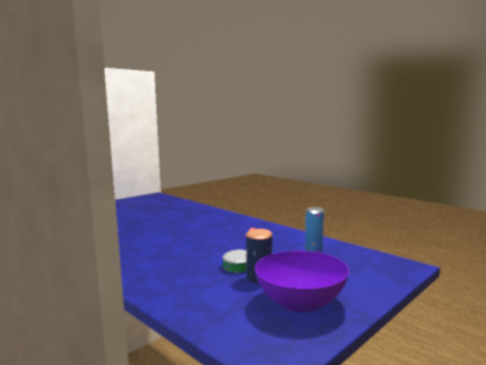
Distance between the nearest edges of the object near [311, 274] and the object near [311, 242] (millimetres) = 183
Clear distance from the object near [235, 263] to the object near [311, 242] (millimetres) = 176
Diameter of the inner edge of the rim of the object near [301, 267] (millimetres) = 202
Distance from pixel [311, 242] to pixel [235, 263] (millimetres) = 249
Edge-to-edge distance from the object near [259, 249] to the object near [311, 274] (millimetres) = 21
